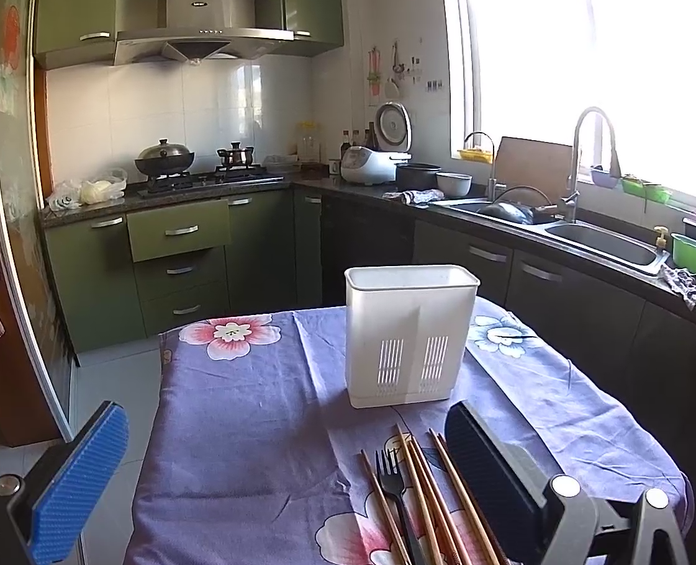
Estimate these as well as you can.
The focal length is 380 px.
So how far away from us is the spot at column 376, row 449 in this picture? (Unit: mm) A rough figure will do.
381 mm
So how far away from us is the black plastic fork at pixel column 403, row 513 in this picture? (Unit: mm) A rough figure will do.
298 mm
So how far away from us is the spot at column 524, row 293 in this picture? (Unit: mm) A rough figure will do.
982 mm
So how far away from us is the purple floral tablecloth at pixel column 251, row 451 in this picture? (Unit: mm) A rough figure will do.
366 mm
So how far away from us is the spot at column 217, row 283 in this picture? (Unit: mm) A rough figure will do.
1890 mm
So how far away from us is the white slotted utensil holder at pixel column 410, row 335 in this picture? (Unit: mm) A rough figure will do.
410 mm
